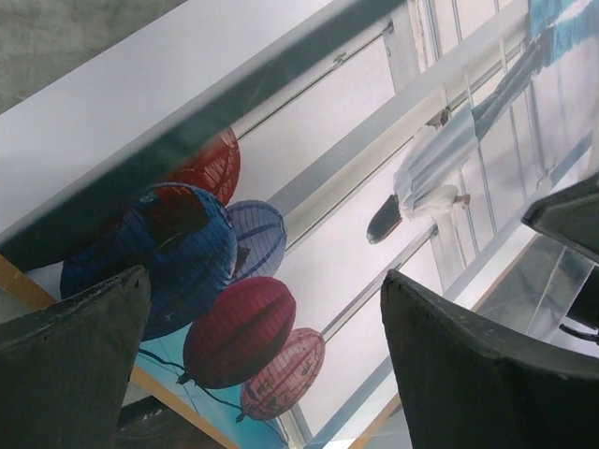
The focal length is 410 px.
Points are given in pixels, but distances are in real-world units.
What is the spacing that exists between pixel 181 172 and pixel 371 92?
0.10 m

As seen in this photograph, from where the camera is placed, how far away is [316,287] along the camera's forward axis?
21.8cm

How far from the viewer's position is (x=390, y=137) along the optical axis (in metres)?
0.21

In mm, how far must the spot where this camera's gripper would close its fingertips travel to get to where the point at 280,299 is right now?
59

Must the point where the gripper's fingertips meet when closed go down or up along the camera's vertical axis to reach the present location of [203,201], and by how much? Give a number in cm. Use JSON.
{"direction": "up", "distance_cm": 2.7}

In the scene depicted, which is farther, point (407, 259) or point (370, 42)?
point (407, 259)

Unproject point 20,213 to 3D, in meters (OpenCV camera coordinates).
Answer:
(-0.085, -0.003, 0.118)

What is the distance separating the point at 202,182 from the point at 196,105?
0.03 metres

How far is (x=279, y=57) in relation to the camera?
0.507 feet

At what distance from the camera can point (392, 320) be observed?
133 millimetres

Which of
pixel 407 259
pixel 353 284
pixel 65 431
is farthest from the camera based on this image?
pixel 407 259

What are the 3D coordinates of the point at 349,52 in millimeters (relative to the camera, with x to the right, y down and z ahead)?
(21, -74, 175)

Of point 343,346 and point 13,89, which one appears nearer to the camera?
point 13,89

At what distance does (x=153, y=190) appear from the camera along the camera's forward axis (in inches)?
5.60

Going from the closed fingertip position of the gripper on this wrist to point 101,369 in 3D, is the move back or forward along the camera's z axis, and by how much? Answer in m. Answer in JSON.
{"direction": "back", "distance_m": 0.042}

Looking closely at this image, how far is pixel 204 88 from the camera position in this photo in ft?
0.46

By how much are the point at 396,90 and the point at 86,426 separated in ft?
0.61

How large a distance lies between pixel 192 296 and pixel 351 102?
112 millimetres

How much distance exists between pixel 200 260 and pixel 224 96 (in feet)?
0.22

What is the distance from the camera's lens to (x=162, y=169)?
14.2 centimetres

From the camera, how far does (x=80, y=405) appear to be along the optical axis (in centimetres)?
9.6

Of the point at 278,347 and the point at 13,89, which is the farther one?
the point at 278,347

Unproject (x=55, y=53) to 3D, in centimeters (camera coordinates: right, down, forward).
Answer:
(-7.0, -4.9, 11.3)

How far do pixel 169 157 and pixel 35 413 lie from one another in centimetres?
8.9

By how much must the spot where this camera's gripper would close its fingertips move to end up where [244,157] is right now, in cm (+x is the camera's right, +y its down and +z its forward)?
(-0.8, -4.5, 1.2)

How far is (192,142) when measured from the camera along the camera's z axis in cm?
14.5

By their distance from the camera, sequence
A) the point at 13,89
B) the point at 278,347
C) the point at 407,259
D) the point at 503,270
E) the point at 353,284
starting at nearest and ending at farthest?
1. the point at 13,89
2. the point at 278,347
3. the point at 353,284
4. the point at 407,259
5. the point at 503,270
